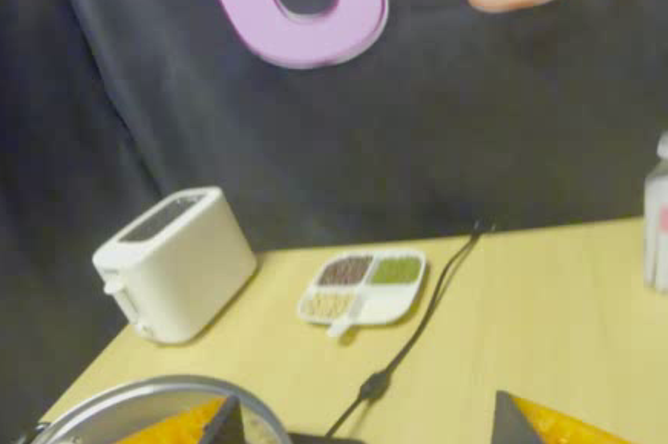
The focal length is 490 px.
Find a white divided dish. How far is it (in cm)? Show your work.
Position in the image: (362, 287)
Endpoints: (296, 305), (426, 275)
Apparent size = √((426 − 296)² + (305 − 275)²) = 133 px
Physical size ≈ 17.0 cm
Depth = focal length × physical size ÷ apparent size = 490 × 17.0 ÷ 133 = 62.6 cm
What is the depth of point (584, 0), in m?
0.497
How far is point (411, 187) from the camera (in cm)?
71.4
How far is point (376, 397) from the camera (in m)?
0.454
